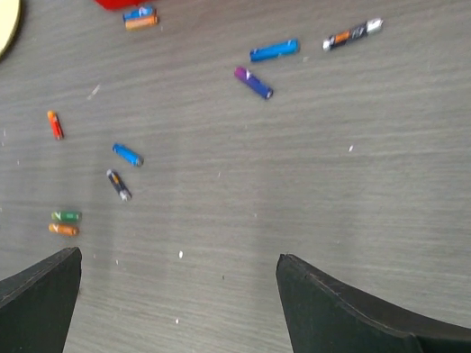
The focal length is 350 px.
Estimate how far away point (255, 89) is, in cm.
31.1
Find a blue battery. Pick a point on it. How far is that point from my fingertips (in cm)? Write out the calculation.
Where the fingertips would meet: at (177, 258), depth ≈ 14.9 cm
Blue battery: at (287, 47), depth ≈ 29.9 cm
Forward = object depth - fingertip depth = 29.9 - 14.9 = 15.0 cm
Right of the fingertips ≈ 9.1 cm
Down from the fingertips ≈ -16.2 cm
Total distance = √(forward² + right² + down²) = √(15.0² + 9.1² + (-16.2)²) = 23.9 cm
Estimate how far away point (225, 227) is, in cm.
31.7
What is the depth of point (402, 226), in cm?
24.6
